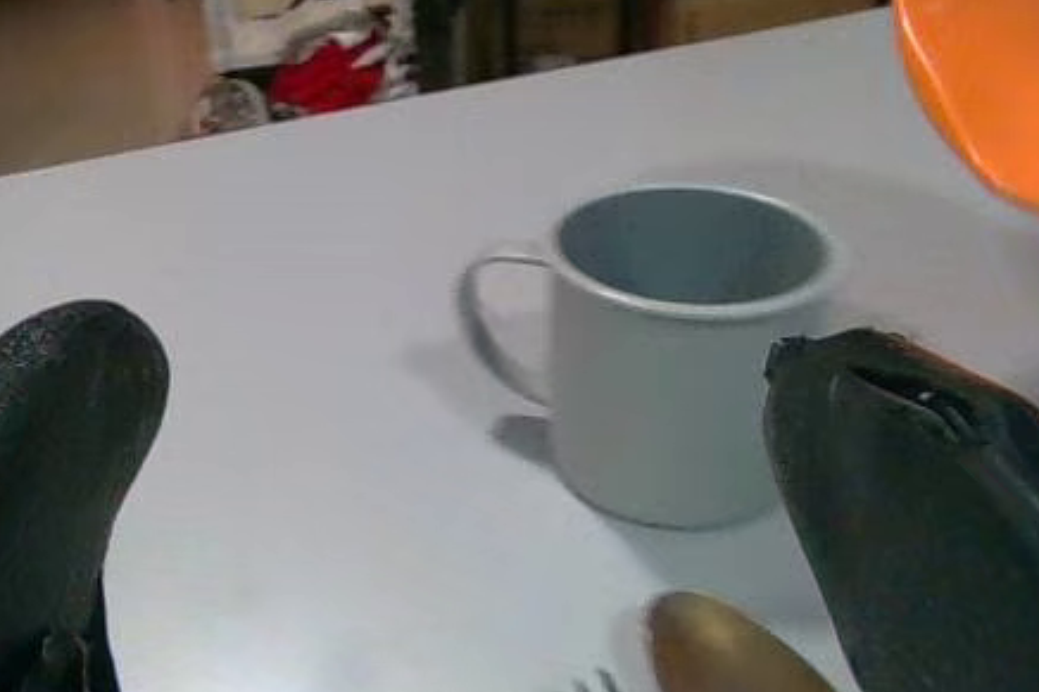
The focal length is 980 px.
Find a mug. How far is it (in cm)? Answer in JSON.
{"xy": [666, 346], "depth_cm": 25.4}
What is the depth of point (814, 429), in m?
0.090
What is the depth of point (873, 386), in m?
0.082
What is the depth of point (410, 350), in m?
0.386
